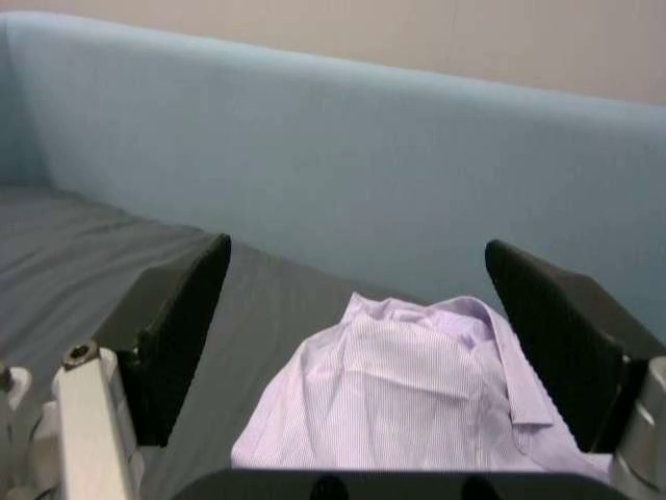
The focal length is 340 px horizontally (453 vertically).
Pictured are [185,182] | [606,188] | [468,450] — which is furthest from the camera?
[185,182]

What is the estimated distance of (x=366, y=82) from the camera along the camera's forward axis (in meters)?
0.75

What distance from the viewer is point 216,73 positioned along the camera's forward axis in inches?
32.62

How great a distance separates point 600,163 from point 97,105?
1.22 m

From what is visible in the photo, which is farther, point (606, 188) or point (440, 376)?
point (606, 188)

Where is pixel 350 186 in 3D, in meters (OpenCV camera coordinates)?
(0.047, -0.113, 0.803)

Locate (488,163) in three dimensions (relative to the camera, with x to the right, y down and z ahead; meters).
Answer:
(0.333, -0.140, 0.717)

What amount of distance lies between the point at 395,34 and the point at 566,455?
2.368ft

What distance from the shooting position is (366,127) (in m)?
0.77

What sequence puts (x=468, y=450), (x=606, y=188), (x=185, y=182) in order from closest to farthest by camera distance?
1. (x=468, y=450)
2. (x=606, y=188)
3. (x=185, y=182)

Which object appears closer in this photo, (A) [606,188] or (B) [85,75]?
(A) [606,188]

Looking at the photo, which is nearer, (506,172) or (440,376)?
(440,376)

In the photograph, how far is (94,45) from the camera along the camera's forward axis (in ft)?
2.94

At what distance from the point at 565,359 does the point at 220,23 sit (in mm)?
1022

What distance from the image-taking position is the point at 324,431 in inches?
15.81

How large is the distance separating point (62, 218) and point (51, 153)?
343 mm

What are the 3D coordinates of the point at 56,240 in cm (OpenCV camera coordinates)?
(-55.4, -1.7, 68.8)

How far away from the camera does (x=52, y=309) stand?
1.669 feet

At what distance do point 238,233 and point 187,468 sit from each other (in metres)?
0.58

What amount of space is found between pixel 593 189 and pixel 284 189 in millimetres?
661

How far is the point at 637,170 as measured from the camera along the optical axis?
0.65 meters

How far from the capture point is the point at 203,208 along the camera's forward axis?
919mm

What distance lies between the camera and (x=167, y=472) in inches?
14.65
